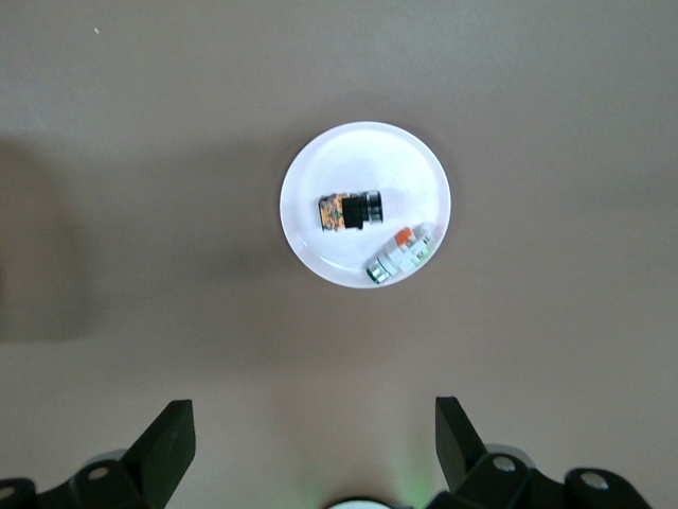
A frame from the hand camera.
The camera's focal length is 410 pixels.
Operator: How far from the camera would you say the point at [111, 363] is? In millimetres, please.
Robot: 540 millimetres
Operator: Point to the small white plate, then give the depth in millimetres.
Robot: [318, 250], 476 millimetres
Operator: What distance separates the point at [173, 162] from the camera? In millimetres, please.
Robot: 444 millimetres
